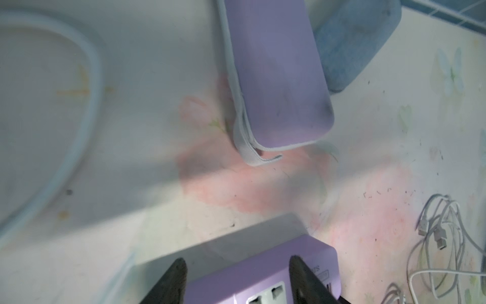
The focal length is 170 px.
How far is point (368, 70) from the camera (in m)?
0.224
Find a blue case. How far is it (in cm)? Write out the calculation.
Location: (355, 39)
Edges: (331, 14), (374, 55)
Size in pixels = √((374 − 331)² + (55 − 14)²) = 59 px
Actual size ≈ 5.9 cm
Depth = focal length × actual size / size in pixels = 170 × 5.9 / 59 = 17.0 cm
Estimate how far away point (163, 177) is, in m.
0.128
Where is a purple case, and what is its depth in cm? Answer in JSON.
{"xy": [276, 79], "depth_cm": 11.6}
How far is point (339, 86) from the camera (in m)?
0.166
